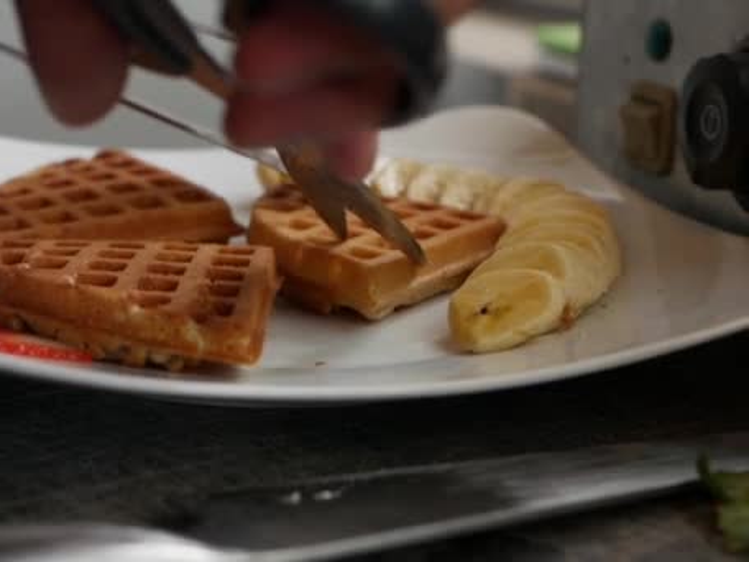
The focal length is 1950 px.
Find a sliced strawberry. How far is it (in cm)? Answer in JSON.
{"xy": [32, 347], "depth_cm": 55.5}
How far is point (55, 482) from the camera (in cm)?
51.5
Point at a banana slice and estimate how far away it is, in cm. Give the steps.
Pixel: (554, 265)
Edge pixels: (493, 253), (601, 283)
Span in pixels = √((601 − 493)² + (283 − 253)²) = 112 px
Real span ≈ 3.5 cm
Depth = focal length × real span / span in pixels = 1950 × 3.5 / 112 = 60.9 cm
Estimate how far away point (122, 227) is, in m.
0.66
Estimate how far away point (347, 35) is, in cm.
43.4
